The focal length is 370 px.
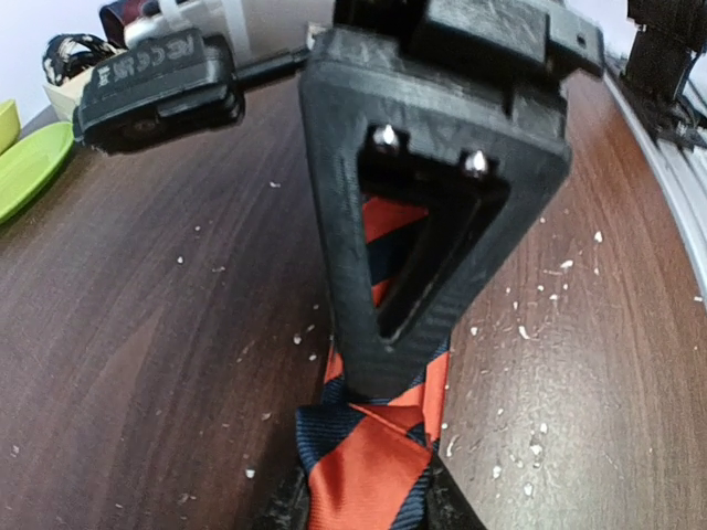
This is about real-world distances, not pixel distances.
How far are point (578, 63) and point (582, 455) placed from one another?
0.412 ft

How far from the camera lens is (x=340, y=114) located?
69mm

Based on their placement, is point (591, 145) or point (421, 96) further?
point (591, 145)

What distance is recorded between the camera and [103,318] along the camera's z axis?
5.97 inches

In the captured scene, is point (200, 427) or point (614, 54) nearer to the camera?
point (200, 427)

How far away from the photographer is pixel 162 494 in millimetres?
106

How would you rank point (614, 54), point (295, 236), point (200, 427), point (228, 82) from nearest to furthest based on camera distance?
point (228, 82), point (200, 427), point (295, 236), point (614, 54)

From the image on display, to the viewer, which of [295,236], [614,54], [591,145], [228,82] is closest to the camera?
[228,82]

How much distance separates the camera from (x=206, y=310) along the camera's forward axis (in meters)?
0.15

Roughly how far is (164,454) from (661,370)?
0.21 metres

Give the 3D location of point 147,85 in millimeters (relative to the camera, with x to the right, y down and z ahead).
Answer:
(-59, -52, 81)

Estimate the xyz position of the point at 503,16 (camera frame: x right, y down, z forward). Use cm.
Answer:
(2.9, -5.3, 6.0)

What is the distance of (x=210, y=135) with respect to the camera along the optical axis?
0.24m

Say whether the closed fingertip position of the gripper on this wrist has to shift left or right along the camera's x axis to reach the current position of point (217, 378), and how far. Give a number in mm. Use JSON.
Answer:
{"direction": "left", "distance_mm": 58}

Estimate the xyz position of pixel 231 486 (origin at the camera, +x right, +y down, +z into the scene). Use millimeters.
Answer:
(-45, 73, 109)

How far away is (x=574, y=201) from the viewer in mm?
188

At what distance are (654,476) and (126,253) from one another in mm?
270

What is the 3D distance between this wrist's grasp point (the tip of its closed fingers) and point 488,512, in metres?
0.05

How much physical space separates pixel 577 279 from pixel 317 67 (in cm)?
14.8

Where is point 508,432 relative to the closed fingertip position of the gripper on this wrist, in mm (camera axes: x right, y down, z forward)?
(51, 3, 25)

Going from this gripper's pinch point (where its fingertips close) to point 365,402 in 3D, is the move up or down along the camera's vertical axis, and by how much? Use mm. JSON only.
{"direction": "up", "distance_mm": 18}

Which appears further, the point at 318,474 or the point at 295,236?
the point at 295,236

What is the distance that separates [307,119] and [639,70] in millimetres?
380

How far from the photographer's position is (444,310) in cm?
8.9

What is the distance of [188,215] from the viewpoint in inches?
7.50

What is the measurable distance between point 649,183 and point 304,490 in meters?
0.27

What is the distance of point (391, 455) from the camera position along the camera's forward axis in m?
0.07
